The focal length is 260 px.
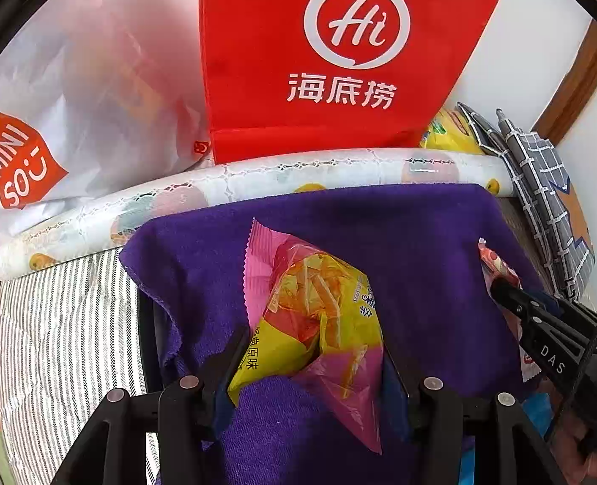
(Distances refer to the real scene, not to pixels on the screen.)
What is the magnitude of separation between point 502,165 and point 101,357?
1.601 feet

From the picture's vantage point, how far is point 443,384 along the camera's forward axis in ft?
0.212

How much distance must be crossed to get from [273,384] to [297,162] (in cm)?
15.8

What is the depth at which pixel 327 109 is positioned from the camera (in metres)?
0.206

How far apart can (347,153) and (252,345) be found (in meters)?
0.175

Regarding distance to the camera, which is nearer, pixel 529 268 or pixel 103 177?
pixel 103 177

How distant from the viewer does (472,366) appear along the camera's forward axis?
0.158 meters

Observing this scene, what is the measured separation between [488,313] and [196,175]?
0.271 meters

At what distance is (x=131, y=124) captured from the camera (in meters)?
0.155

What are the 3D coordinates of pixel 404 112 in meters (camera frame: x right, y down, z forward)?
(0.100, -0.129, 0.215)

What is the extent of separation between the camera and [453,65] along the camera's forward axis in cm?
16.7

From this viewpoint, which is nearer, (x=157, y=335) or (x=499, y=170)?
(x=157, y=335)

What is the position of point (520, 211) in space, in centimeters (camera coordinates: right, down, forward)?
(34.0, -5.8, 29.3)

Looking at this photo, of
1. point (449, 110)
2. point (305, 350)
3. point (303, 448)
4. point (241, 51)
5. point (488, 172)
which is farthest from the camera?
point (449, 110)

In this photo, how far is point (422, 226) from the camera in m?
0.225

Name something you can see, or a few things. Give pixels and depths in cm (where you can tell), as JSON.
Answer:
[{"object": "white Miniso bag", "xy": [53, 139]}, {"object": "purple towel", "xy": [412, 240], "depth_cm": 21.5}]

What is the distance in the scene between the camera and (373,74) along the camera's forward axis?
7.05 inches

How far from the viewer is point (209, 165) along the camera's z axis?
0.251 metres
